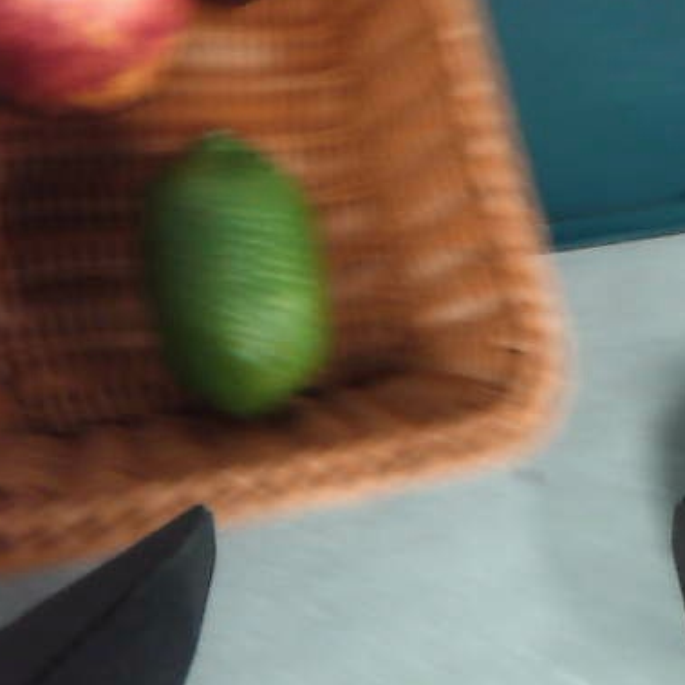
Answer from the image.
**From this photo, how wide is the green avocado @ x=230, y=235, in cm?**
About 5.1 cm

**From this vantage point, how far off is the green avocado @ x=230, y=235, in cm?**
About 23.9 cm

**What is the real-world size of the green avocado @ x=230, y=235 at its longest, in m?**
About 0.086 m

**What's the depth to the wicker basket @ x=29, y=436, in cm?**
About 24.8 cm

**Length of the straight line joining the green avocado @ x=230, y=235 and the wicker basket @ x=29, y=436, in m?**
About 0.087 m

